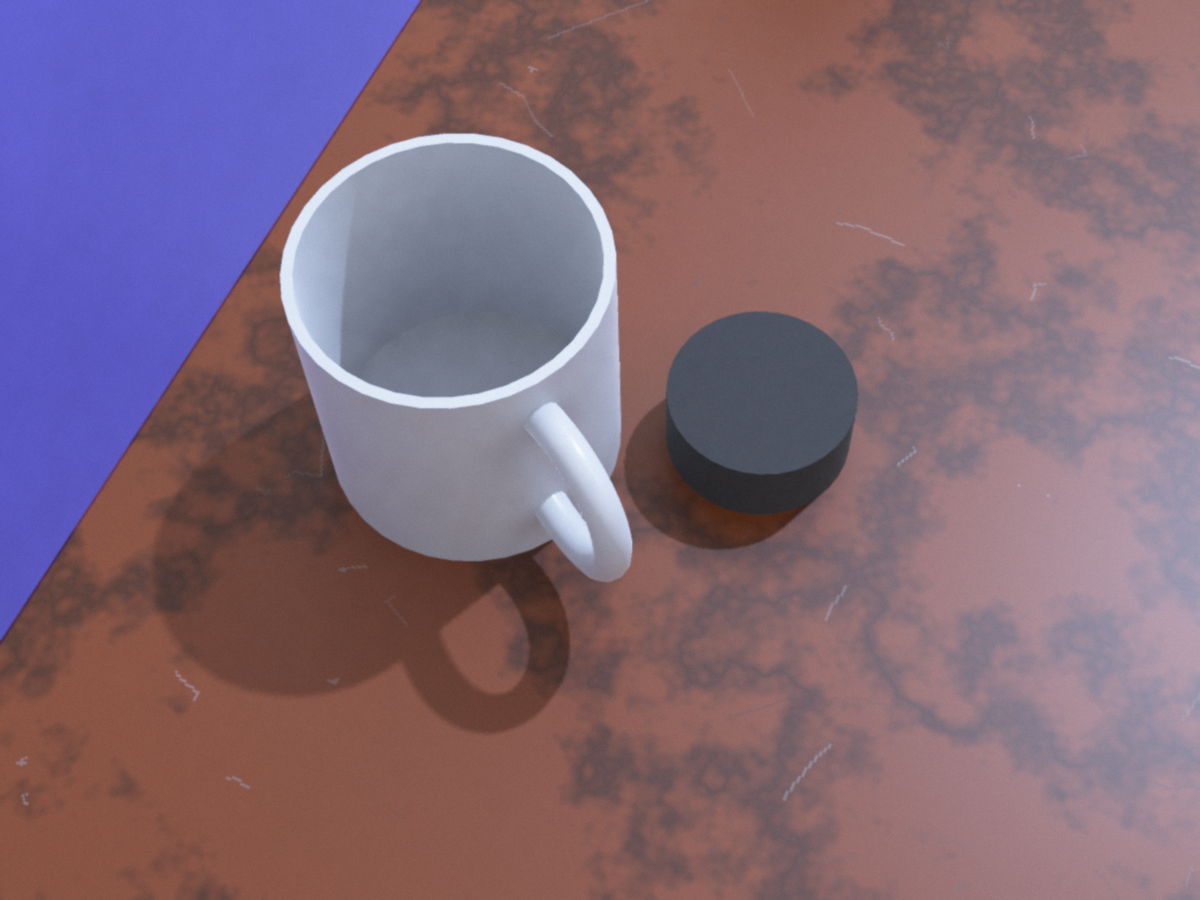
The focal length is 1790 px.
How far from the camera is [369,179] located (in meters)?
0.473

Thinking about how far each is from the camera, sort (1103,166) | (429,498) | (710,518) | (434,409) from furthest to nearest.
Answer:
(1103,166), (710,518), (429,498), (434,409)

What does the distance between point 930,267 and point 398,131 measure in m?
0.176

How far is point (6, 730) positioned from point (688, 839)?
0.185m

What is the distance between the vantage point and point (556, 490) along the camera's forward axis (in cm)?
48.4

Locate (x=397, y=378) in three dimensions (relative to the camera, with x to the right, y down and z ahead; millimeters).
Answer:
(-60, -21, 529)

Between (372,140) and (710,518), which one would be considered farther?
(372,140)

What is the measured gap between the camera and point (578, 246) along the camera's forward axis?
48.3 cm

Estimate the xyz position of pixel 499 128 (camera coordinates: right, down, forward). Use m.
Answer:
(-0.033, -0.104, 0.580)

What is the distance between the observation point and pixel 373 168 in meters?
0.471

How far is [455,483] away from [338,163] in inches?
6.18

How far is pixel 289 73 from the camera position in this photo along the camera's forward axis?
40.54 inches

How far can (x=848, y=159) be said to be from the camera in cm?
57.0

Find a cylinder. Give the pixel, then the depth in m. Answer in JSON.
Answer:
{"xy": [760, 412], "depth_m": 0.497}

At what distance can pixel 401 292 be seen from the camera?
0.520 m

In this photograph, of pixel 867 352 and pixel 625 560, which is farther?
pixel 867 352

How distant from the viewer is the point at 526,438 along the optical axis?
17.81 inches

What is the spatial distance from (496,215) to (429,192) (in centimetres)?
2.0
